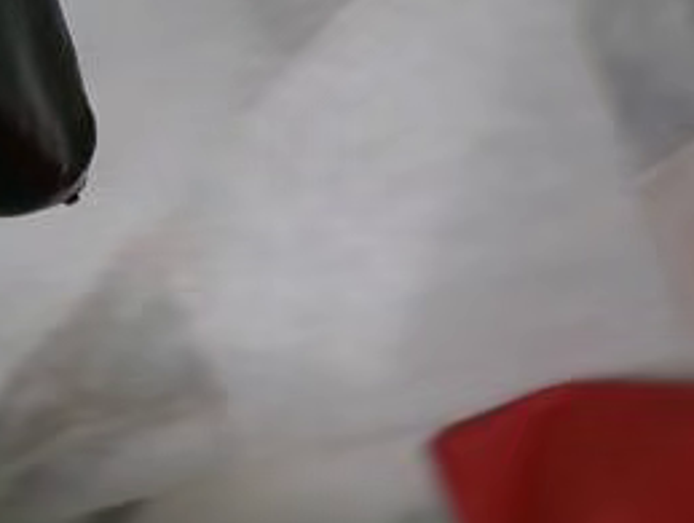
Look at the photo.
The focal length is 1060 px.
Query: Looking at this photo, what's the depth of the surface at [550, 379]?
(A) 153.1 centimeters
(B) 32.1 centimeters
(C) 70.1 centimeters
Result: (C) 70.1 centimeters
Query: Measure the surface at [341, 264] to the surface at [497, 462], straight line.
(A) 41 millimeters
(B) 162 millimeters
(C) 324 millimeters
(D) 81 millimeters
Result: (B) 162 millimeters
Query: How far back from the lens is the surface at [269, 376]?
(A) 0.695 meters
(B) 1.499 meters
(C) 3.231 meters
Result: (A) 0.695 meters
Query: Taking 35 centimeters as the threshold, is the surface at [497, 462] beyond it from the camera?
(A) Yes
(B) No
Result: (A) Yes
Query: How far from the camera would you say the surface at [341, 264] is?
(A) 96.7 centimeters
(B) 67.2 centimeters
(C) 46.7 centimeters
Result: (B) 67.2 centimeters
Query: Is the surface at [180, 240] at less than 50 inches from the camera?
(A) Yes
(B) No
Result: (A) Yes
